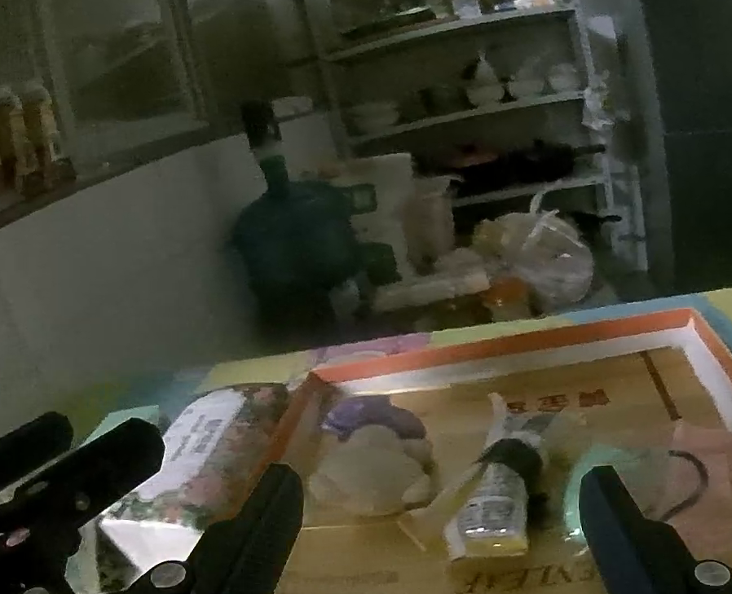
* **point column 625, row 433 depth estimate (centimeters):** 26.3
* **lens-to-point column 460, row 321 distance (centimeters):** 104.1
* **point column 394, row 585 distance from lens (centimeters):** 22.2
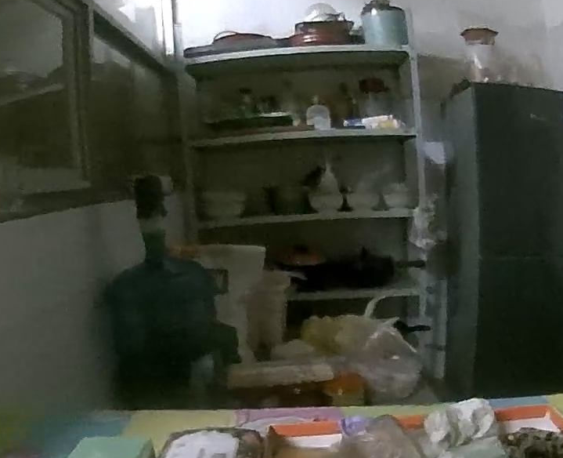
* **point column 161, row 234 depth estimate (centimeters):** 112.2
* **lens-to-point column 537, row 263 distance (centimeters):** 187.9
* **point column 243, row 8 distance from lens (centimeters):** 235.7
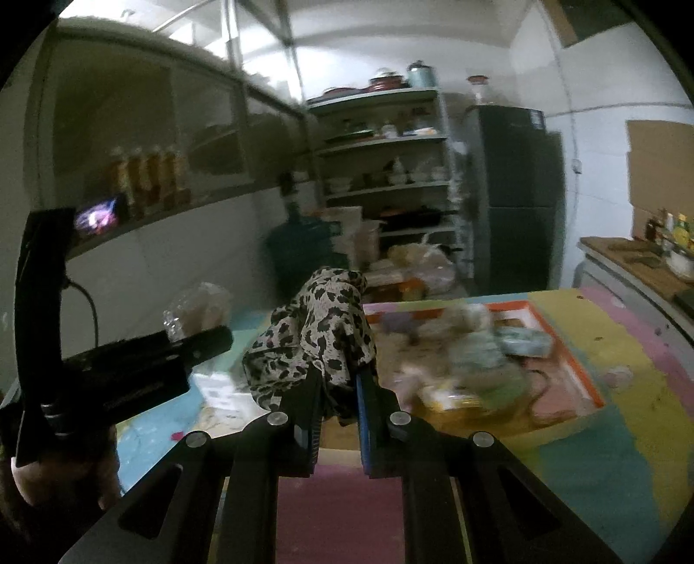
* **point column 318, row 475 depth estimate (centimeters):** 20.7
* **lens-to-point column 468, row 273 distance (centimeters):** 219.1
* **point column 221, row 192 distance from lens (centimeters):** 82.1
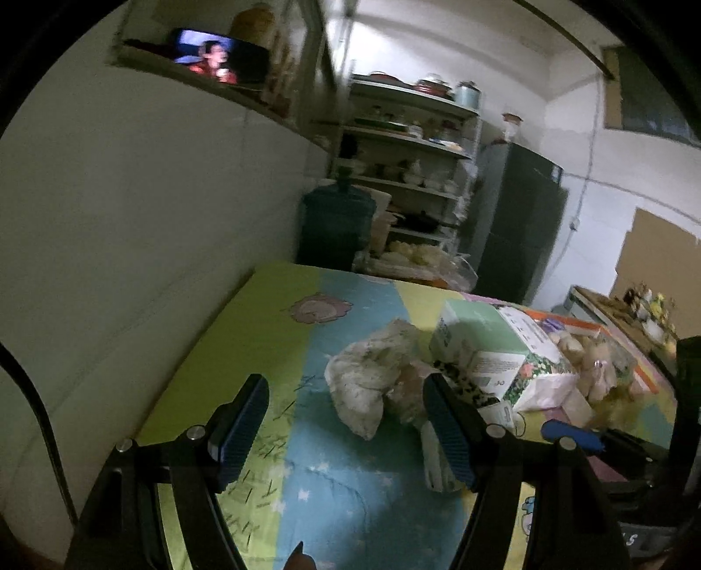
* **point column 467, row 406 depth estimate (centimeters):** 8.8
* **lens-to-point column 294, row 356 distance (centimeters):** 26.4
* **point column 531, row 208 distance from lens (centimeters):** 161.3
